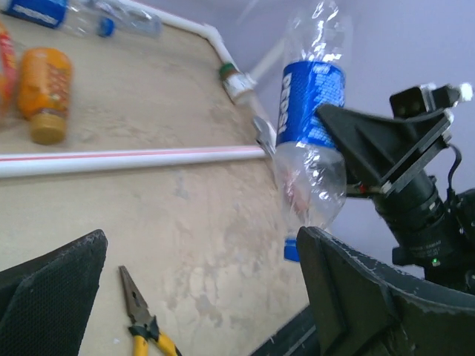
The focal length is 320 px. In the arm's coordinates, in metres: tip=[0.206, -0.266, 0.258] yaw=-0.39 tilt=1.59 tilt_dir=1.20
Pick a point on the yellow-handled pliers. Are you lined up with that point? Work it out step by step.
Yellow-handled pliers: at (145, 331)
Spot straight below the gripper: (55, 353)
Offset right in the picture ≈ 0.082 m
Offset up in the picture ≈ 0.033 m
Picture right, in the arm's axes = (cos(yaw), sin(yaw)) = (cos(-0.39), sin(-0.39)) = (0.925, -0.380)
Picture up, in the arm's axes = (-sin(yaw), cos(yaw)) = (0.380, 0.925)
Move = offset right · picture right + offset up · picture up = 0.082 · (0.925, -0.380) + 0.033 · (0.380, 0.925) = (0.088, -0.001) m
New position = tip + move = (0.206, -0.266) + (0.088, -0.001) = (0.294, -0.267) m
Length of the move = √(0.088² + (-0.001)²) = 0.088 m
Lined up (within 0.02 m)? 0.088 ≥ 0.02, so no
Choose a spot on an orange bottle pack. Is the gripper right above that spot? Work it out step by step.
Orange bottle pack: at (47, 66)
Spot straight below the gripper: (55, 353)
Offset right in the picture ≈ -0.130 m
Offset up in the picture ≈ 0.279 m
Picture right, in the arm's axes = (cos(yaw), sin(yaw)) = (cos(-0.39), sin(-0.39)) = (0.925, -0.380)
Picture up, in the arm's axes = (-sin(yaw), cos(yaw)) = (0.380, 0.925)
Move = offset right · picture right + offset up · picture up = -0.130 · (0.925, -0.380) + 0.279 · (0.380, 0.925) = (-0.014, 0.307) m
New position = tip + move = (0.206, -0.266) + (-0.014, 0.307) = (0.192, 0.041) m
Length of the move = √((-0.014)² + 0.307²) = 0.307 m
Lined up (within 0.02 m)? 0.307 ≥ 0.02, so no
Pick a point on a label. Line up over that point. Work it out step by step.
Label: at (314, 79)
Spot straight below the gripper: (55, 353)
Offset right in the picture ≈ 0.075 m
Offset up in the picture ≈ 0.163 m
Picture right, in the arm's axes = (cos(yaw), sin(yaw)) = (cos(-0.39), sin(-0.39)) = (0.925, -0.380)
Picture up, in the arm's axes = (-sin(yaw), cos(yaw)) = (0.380, 0.925)
Move = offset right · picture right + offset up · picture up = 0.075 · (0.925, -0.380) + 0.163 · (0.380, 0.925) = (0.131, 0.122) m
New position = tip + move = (0.206, -0.266) + (0.131, 0.122) = (0.337, -0.144) m
Length of the move = √(0.131² + 0.122²) = 0.179 m
Lined up to begin with (within 0.02 m)? 0.179 ≥ 0.02, so no
